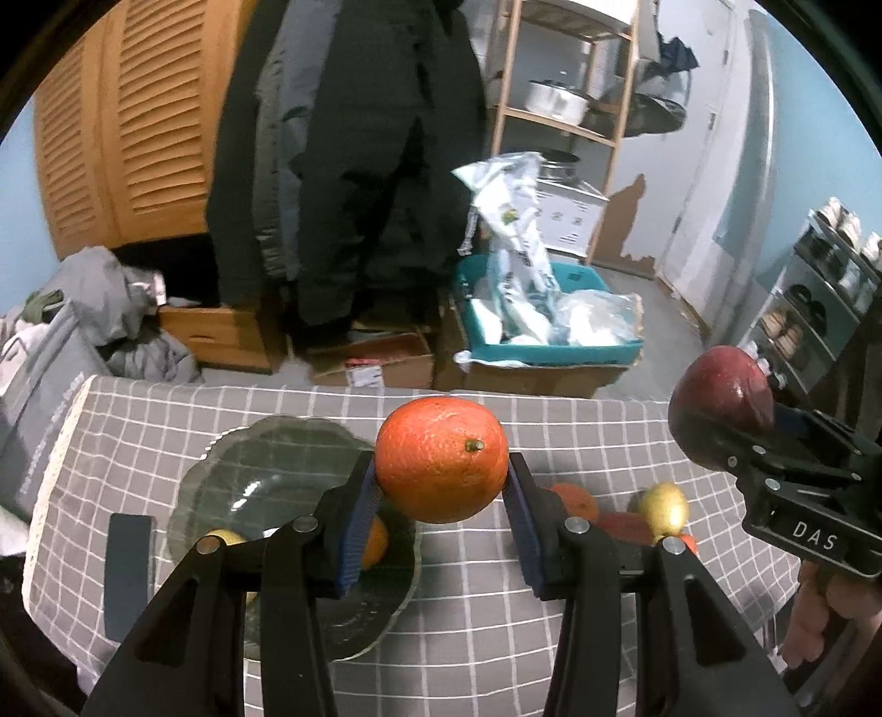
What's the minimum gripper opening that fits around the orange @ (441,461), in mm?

41

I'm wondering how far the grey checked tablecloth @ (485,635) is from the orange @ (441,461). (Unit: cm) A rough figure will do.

25

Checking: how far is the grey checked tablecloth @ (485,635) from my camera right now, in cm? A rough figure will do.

23

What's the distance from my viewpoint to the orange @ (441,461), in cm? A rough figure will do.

9

